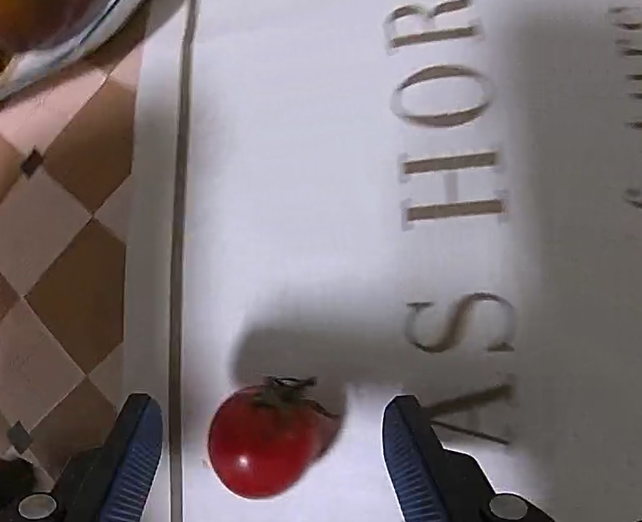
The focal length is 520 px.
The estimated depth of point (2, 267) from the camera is 7.7 inches.
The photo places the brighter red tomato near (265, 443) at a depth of 4.6 inches.
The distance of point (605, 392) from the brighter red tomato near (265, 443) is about 3.4 inches.
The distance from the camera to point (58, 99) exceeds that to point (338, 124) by 1.9 inches.
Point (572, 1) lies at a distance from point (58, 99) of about 8.0 inches.
